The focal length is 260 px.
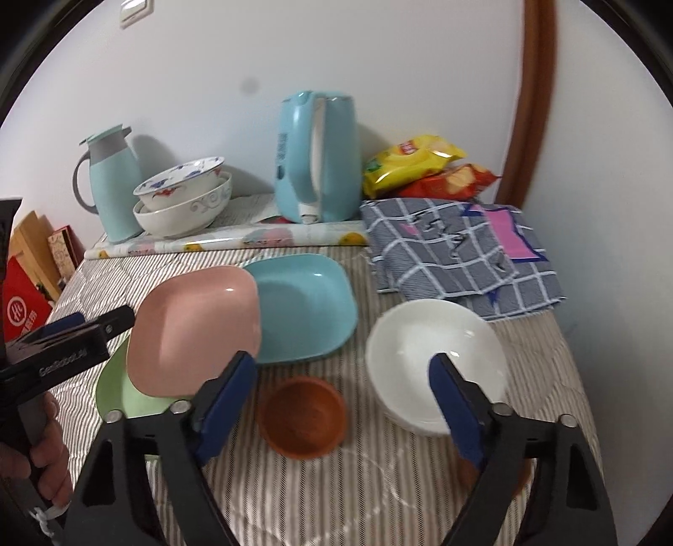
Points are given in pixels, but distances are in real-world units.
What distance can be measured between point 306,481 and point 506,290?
0.316m

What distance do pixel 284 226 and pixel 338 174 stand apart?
0.352 ft

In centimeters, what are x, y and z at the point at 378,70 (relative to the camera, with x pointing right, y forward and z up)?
(6.6, 34.2, 38.7)

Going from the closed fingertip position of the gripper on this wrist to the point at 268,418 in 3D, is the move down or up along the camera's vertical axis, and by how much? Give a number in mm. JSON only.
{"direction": "down", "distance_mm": 71}

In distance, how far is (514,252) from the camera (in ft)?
0.987

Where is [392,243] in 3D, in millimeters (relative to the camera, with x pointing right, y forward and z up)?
(57, 286, 48)

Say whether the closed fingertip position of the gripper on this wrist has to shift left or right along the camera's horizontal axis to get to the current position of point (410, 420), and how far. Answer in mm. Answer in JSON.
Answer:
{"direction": "right", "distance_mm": 45}

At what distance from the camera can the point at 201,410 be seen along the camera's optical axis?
70 mm

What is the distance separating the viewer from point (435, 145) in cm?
36.6

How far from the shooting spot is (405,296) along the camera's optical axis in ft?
0.846

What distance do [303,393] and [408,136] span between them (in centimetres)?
47.9

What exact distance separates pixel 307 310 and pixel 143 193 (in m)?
0.317

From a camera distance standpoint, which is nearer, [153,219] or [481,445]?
[481,445]

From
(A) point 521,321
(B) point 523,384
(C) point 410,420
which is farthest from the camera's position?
(A) point 521,321

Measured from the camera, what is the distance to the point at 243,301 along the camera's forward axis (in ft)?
0.765

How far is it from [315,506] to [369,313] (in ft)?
0.687

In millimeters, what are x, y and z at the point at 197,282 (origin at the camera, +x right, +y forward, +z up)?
(-153, 246, 4)

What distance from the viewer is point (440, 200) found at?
327 mm

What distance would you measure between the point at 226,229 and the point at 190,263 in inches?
3.06

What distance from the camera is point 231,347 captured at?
213 millimetres

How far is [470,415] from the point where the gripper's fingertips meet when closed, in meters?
0.072

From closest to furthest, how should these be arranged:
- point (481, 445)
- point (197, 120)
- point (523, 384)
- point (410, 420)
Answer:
point (481, 445), point (410, 420), point (523, 384), point (197, 120)

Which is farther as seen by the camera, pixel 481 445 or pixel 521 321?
pixel 521 321

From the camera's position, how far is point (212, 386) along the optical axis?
0.082 metres

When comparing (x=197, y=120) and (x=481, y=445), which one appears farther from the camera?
(x=197, y=120)

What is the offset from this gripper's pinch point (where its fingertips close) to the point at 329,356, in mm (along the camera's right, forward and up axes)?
(-13, 122, -33)

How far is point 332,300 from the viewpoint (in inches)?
11.36
